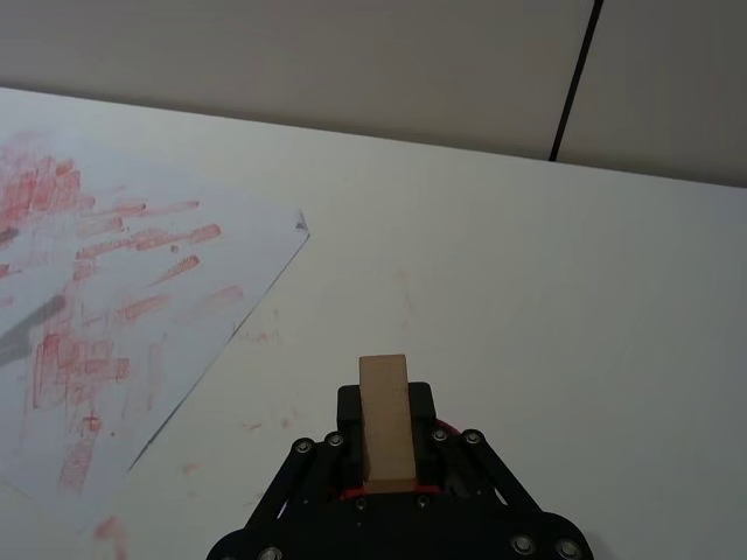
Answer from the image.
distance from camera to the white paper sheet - 29 centimeters.
